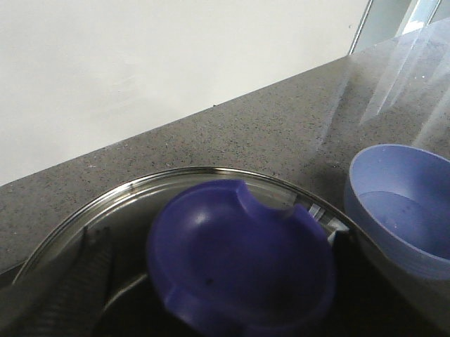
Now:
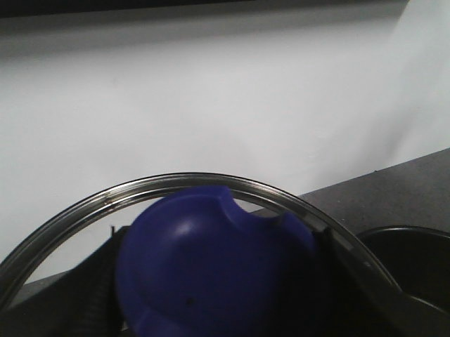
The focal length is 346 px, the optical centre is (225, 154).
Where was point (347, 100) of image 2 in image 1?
[153, 10]
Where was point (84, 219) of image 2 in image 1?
moved
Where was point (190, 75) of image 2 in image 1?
out of view
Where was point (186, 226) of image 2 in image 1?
moved
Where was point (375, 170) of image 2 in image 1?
[213, 105]
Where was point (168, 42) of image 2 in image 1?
out of view
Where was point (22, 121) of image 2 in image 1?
out of view
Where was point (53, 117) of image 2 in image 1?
out of view
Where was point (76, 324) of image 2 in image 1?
on the gripper
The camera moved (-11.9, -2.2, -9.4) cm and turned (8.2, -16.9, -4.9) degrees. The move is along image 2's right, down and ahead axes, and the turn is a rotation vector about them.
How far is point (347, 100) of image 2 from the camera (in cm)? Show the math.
Same point in image 1: (153, 10)
Lens distortion: small
Without the rotation = (153, 10) rotated by (-8.2, 16.9, 4.9) degrees = (267, 66)
Parallax in x = 267 - 347 = -80 px
Pixels from centre = 267 - 225 = 42 px
Depth = (focal length · move right - pixels from centre · move ahead) / parallax = (346 · (-11.9) - 42 · (-9.4)) / (-80) = (-4117.4 - (-394.8)) / (-80) = -3722.6 / (-80) = 46.5 cm
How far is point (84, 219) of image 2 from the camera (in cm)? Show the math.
Same point in image 1: it moved, so can't triangulate
Depth by eye ≈ 16.5 cm
